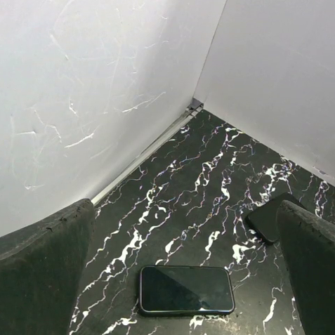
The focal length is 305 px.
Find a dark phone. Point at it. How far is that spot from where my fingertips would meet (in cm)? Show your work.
Where the fingertips would meet: at (184, 207), depth ≈ 14.9 cm
Dark phone: at (185, 289), depth ≈ 46.8 cm
Forward = object depth - fingertip depth = 46.8 - 14.9 = 31.9 cm
Right of the fingertips ≈ -0.4 cm
Down from the fingertips ≈ 16.6 cm
Straight-line distance = √(forward² + right² + down²) = √(31.9² + (-0.4)² + 16.6²) = 36.0 cm
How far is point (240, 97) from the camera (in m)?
0.797
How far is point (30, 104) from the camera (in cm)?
31.0
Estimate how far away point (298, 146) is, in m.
0.791
